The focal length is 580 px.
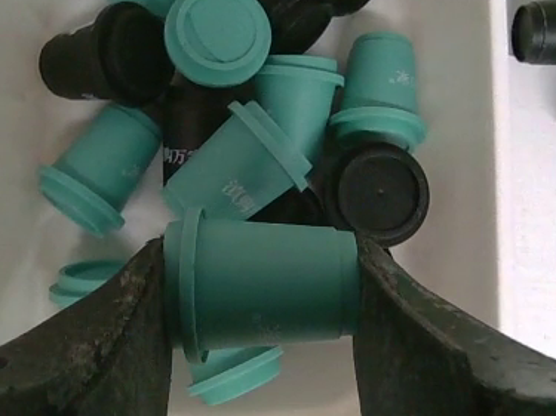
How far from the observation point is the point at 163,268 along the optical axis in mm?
127

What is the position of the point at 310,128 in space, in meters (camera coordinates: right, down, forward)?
(0.011, -0.029, 0.207)

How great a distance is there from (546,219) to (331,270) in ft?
0.52

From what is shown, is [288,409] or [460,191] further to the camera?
[288,409]

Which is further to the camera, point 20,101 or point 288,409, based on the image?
point 288,409

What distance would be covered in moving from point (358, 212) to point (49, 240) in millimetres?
118

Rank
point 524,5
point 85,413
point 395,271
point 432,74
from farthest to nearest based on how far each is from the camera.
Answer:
1. point 524,5
2. point 432,74
3. point 395,271
4. point 85,413

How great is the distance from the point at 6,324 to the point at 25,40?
0.10 meters

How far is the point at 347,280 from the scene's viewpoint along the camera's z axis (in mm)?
130

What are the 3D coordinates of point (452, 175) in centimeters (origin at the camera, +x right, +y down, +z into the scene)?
(6.0, -1.1, 20.4)

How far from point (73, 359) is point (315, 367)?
0.549 ft

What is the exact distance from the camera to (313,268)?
5.08 inches

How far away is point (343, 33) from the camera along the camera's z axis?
23.7 centimetres

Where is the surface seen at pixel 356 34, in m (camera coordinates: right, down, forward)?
(0.032, -0.071, 0.238)

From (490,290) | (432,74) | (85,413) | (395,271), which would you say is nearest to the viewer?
(85,413)

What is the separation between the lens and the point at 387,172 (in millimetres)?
197

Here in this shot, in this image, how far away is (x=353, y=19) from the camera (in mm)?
238

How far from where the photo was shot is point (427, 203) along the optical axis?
20.0cm

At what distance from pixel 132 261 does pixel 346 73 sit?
13.4 centimetres

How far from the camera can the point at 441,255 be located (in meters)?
0.21

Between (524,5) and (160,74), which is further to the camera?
(524,5)

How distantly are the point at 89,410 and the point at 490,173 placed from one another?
14.7 cm

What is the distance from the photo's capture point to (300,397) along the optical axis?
0.752ft
